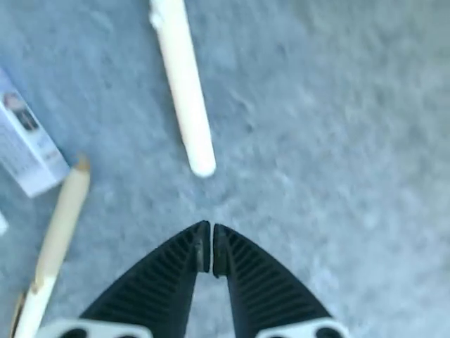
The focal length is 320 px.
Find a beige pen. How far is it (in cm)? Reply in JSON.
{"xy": [60, 226], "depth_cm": 15.0}
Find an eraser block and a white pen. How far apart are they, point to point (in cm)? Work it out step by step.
Eraser block: pixel (25, 151), depth ~ 13.0 cm
White pen: pixel (184, 91), depth ~ 12.7 cm
Offset across the image ~ 7.0 cm
Depth offset = 13.0 - 12.7 = 0.3 cm
Straight-line distance = sqrt(offset across the image**2 + depth offset**2) = sqrt(7.0**2 + 0.3**2) = 7.0 cm
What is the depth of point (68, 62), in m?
0.133
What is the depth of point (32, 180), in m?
0.134
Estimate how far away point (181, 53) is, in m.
0.123
